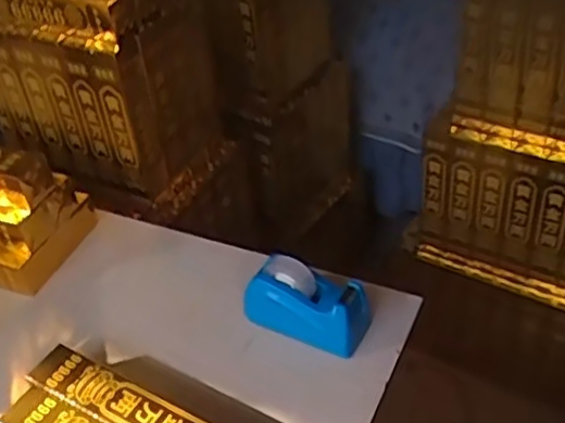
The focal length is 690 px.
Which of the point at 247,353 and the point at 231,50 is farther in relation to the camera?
the point at 231,50

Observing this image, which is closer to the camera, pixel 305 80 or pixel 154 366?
pixel 154 366

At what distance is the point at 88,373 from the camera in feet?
1.927

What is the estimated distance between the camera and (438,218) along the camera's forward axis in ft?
3.613

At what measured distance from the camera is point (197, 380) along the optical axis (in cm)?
62.5

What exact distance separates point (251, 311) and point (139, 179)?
28.7cm

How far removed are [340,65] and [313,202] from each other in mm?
251

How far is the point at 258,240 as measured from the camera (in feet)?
3.758

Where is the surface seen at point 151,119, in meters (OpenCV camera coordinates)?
(-0.160, -0.112, 0.838)

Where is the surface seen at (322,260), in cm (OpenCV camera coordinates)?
(7.3, 9.1, 127.0)

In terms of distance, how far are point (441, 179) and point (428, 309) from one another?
0.270m

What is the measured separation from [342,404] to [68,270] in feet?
1.218

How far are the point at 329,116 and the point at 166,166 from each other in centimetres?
43.7

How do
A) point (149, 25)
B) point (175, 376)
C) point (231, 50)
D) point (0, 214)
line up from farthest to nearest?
point (231, 50)
point (149, 25)
point (0, 214)
point (175, 376)

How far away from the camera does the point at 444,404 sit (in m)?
1.252

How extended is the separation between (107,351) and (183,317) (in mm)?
83

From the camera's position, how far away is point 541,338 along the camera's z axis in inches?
43.18

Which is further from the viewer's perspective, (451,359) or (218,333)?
(451,359)

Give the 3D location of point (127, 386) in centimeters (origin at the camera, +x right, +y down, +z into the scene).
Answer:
(-13.0, 14.7, 57.3)

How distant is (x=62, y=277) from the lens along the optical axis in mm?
797

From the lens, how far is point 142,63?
0.795 m

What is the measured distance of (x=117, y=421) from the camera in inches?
21.52

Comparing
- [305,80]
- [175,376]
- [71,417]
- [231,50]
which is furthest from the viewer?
[305,80]
